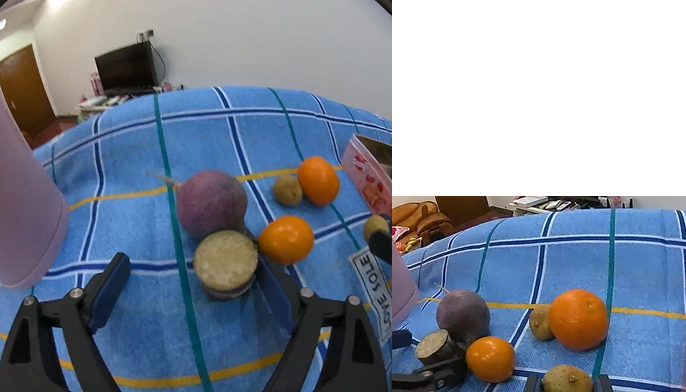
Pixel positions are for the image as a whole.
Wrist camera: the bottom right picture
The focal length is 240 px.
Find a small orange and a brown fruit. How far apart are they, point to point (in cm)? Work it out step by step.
Small orange: pixel (490, 359), depth: about 17.0 cm
Brown fruit: pixel (540, 322), depth: about 19.9 cm
Offset in the image plane: about 4.4 cm
Depth offset = 19.9 - 17.0 = 2.9 cm
Straight-line distance = sqrt(offset in the image plane^2 + depth offset^2) = sqrt(4.4^2 + 2.9^2) = 5.3 cm
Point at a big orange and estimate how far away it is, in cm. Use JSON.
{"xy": [579, 318], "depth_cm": 17.4}
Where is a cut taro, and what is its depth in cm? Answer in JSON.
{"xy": [437, 344], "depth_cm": 17.4}
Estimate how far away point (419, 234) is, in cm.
259.7
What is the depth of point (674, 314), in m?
0.208
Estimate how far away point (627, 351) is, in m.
0.185
